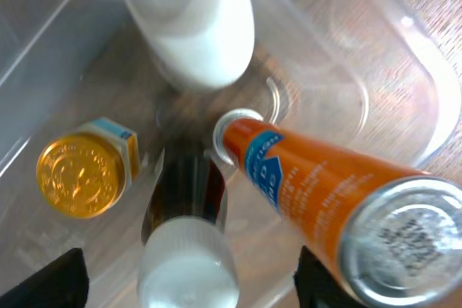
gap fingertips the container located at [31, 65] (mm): 156
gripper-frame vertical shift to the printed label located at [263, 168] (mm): up: 26
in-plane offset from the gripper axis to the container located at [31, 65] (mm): left: 98, then up: 45
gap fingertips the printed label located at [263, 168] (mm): 39
